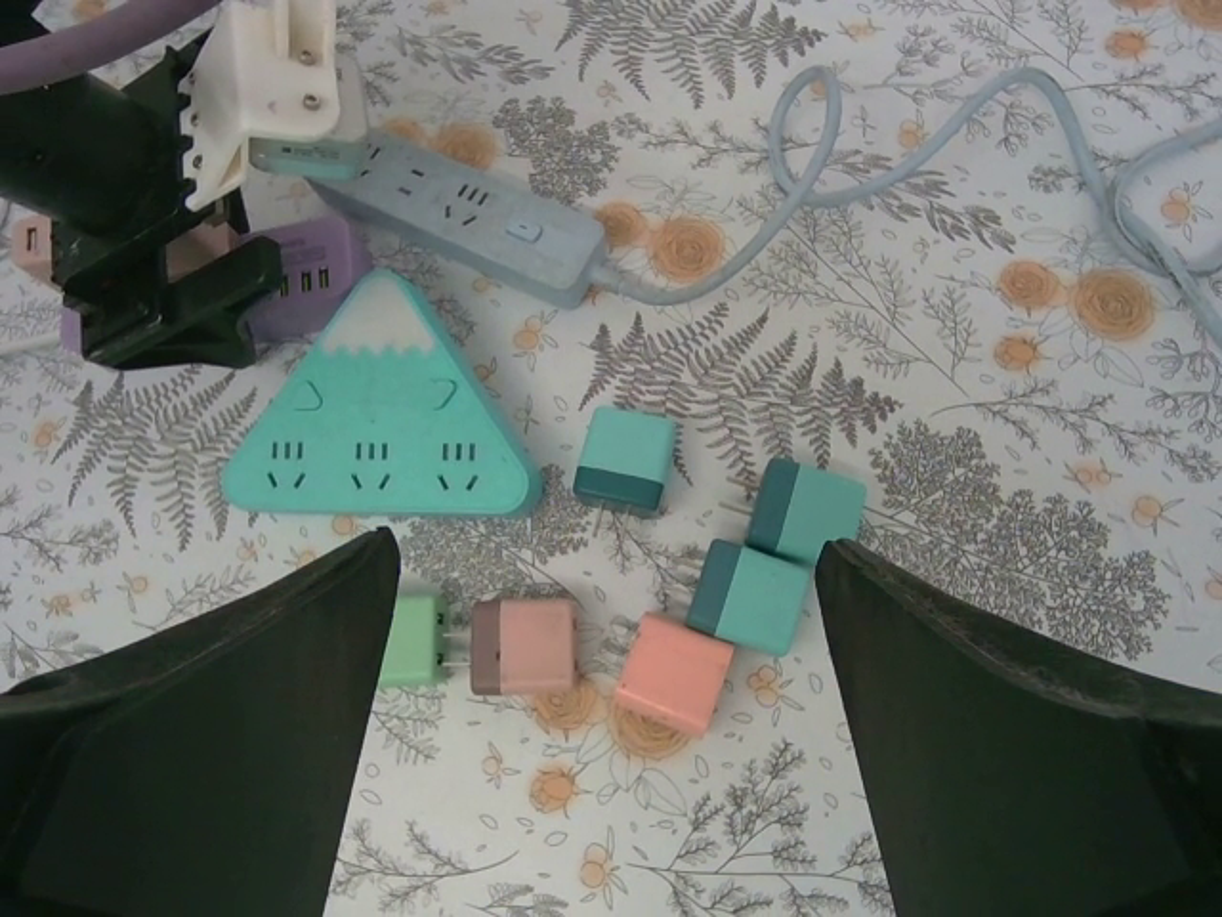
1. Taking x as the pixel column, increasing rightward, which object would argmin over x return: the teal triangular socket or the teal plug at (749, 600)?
the teal triangular socket
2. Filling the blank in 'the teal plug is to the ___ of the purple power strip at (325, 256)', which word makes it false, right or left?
left
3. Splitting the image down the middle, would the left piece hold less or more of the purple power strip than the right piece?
more
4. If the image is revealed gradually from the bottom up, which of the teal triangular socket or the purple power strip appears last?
the purple power strip
